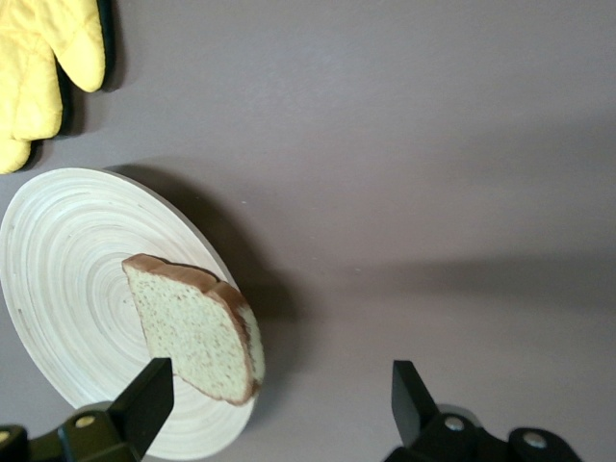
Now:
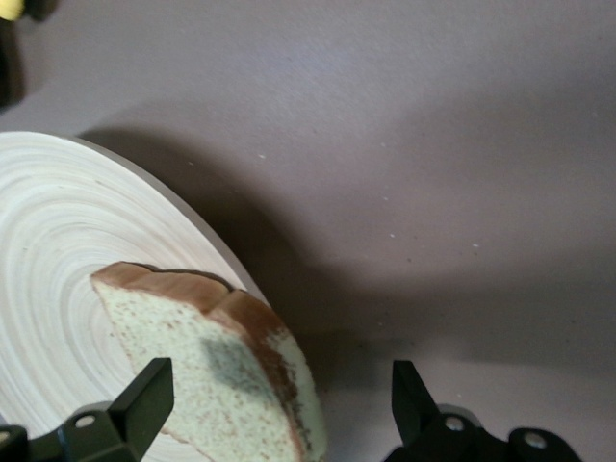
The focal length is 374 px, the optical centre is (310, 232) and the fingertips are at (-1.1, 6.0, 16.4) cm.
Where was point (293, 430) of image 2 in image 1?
[246, 359]
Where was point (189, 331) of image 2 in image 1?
[191, 302]
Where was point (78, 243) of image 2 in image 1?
[112, 237]
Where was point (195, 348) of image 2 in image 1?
[194, 312]
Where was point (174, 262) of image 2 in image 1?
[181, 259]
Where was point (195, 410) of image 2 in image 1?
[186, 351]
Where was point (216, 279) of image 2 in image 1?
[209, 273]
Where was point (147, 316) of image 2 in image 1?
[163, 291]
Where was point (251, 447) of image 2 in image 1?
[221, 371]
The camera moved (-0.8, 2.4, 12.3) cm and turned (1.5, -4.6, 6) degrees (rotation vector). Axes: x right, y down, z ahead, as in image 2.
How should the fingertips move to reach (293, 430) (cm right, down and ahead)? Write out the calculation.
In image 1: (246, 359)
Lens distortion: small
Corrected for the turn = (246, 359) rotated by (-1.5, 4.6, -6) degrees = (290, 373)
Parallax in y = 373 - 430 = -57 px
Pixels from centre = 373 - 232 = 141 px
Depth = (focal length × move down - pixels from centre × move ahead) / parallax = (374 × 2.4 - 141 × 12.3) / (-57) = (897.6 - 1734.3) / (-57) = -836.7 / (-57) = 14.7 cm
Right of the camera = (x - centre x) × depth / focal length = (293 - 310) × 14.7 / 374 = -0.7 cm
Down from the camera = (y - centre y) × depth / focal length = (430 - 232) × 14.7 / 374 = 7.8 cm
From the fingertips = (right, down, depth) - fingertips = (-0.7, 7.8, 14.7) - (-1.1, 6.0, 16.4) = (0.4, 1.8, -1.7) cm
Between the fingers? maybe
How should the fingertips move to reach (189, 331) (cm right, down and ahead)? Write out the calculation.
In image 1: (191, 302)
Lens distortion: small
Corrected for the turn = (191, 302) rotated by (-1.5, 4.6, -6) degrees = (231, 321)
Parallax in x = 231 - 189 = 42 px
Pixels from centre = 231 - 310 = -79 px
Depth = (focal length × move right - pixels from centre × move ahead) / parallax = (374 × (-0.8) - (-79) × 12.3) / 42 = (-299.2 - (-971.7)) / 42 = 672.5 / 42 = 16.0 cm
Right of the camera = (x - centre x) × depth / focal length = (189 - 310) × 16.0 / 374 = -5.2 cm
Down from the camera = (y - centre y) × depth / focal length = (331 - 232) × 16.0 / 374 = 4.2 cm
From the fingertips = (right, down, depth) - fingertips = (-5.2, 4.2, 16.0) - (-1.1, 6.0, 16.4) = (-4.1, -1.8, -0.4) cm
Between the fingers? maybe
